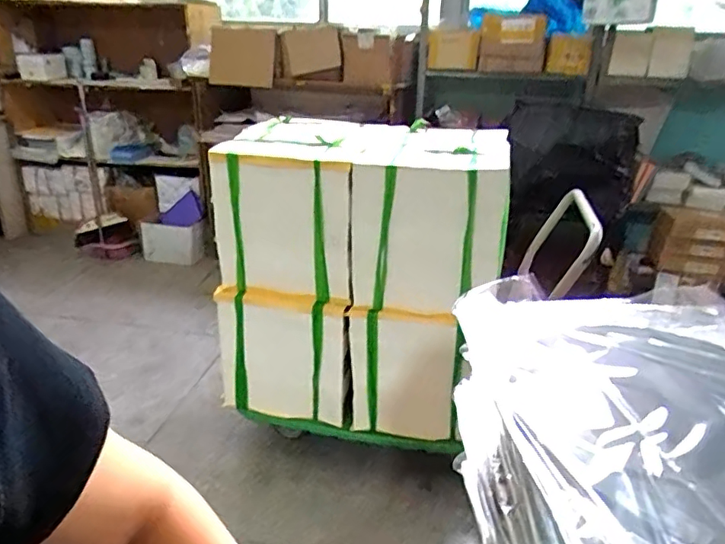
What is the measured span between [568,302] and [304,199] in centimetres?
106.6

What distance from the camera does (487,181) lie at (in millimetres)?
1309

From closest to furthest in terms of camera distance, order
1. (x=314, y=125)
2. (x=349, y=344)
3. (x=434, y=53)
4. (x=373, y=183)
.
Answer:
(x=373, y=183), (x=349, y=344), (x=314, y=125), (x=434, y=53)

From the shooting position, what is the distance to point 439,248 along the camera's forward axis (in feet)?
4.673

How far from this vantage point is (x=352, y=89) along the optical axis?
261.3 cm

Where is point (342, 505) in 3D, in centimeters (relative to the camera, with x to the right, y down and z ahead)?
(-5.6, 64.8, 156.0)

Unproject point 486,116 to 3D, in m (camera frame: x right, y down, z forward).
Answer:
(0.612, -0.770, 2.781)

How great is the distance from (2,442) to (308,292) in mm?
1288

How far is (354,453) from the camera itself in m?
1.648

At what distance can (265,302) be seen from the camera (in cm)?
152.3

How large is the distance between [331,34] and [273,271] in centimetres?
153.0

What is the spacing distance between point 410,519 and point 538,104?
1.857 metres

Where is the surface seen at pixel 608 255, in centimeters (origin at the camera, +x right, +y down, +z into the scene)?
(118.0, -7.9, 270.1)

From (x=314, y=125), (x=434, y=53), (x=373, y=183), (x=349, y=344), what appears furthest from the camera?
(x=434, y=53)

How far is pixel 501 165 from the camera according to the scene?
128.6 cm

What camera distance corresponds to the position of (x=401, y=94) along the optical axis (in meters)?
2.634

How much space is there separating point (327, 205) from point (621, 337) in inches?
39.83

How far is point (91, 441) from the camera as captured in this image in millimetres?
308

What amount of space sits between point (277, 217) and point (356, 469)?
0.754 m

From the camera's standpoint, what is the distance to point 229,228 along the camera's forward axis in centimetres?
148.7

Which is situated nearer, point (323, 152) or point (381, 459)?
point (323, 152)

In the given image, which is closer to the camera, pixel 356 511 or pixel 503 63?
pixel 356 511

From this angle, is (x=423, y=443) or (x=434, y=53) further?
(x=434, y=53)
